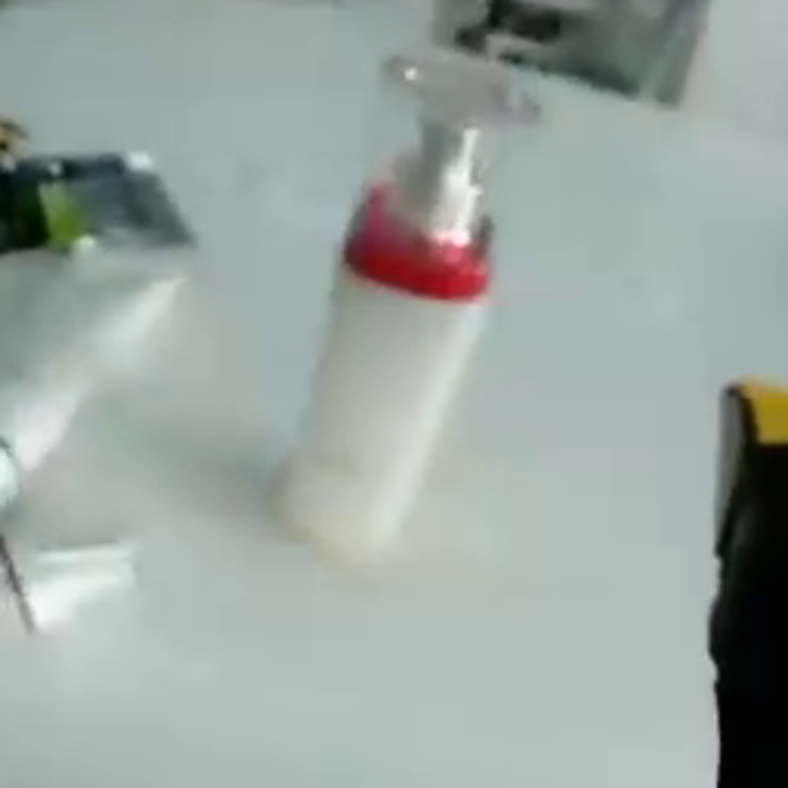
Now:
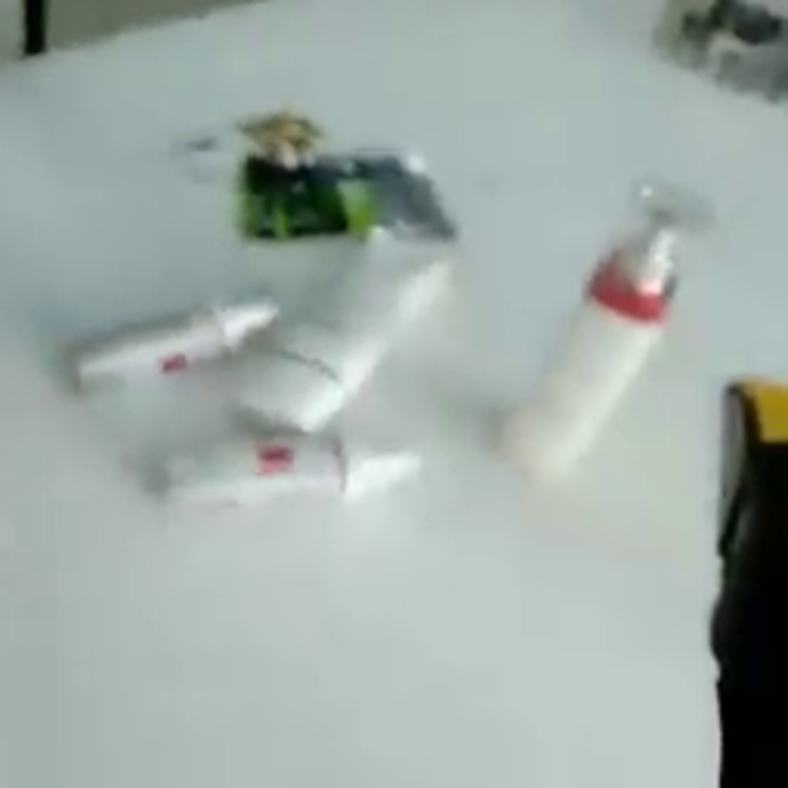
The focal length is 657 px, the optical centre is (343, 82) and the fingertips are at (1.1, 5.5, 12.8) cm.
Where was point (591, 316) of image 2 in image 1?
[359, 304]
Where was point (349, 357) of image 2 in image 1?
[31, 413]
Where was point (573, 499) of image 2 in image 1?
[394, 570]
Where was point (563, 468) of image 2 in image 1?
[380, 540]
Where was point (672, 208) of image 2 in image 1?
[461, 104]
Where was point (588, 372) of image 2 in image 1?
[387, 392]
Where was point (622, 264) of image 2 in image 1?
[394, 209]
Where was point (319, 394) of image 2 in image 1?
out of view
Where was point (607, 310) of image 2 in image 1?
[389, 288]
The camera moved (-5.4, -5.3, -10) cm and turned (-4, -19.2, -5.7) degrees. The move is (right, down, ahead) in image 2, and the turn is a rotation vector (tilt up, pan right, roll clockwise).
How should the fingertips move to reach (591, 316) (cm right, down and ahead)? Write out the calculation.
Same point in image 1: (359, 304)
Lens distortion: too large to triangulate
Estimated depth ≈ 25.6 cm
Right of the camera ≈ 10.7 cm
Down from the camera ≈ 10.1 cm
Offset = (right, down, depth) - fingertips = (10.7, 10.1, 25.6) - (1.1, 5.5, 12.8) = (9.6, 4.6, 12.8) cm
If I closed now, would that point be between the fingertips? no
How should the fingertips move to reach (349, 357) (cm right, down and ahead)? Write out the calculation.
Same point in image 1: (31, 413)
Lens distortion: too large to triangulate
Estimated depth ≈ 32.5 cm
Right of the camera ≈ 0.3 cm
Down from the camera ≈ 14.5 cm
Offset = (right, down, depth) - fingertips = (0.3, 14.5, 32.5) - (1.1, 5.5, 12.8) = (-0.8, 9.0, 19.7) cm
If I closed now, would that point be between the fingertips? no
